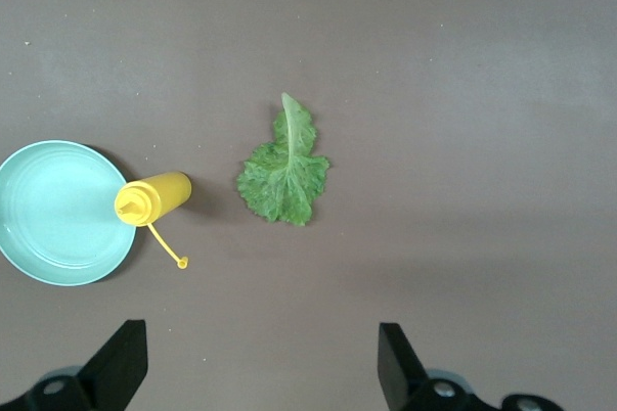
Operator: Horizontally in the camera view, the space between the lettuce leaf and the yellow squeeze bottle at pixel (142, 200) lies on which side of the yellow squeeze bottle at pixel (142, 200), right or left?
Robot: Right.
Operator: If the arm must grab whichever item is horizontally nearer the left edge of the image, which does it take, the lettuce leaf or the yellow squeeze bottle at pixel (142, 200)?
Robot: The yellow squeeze bottle.
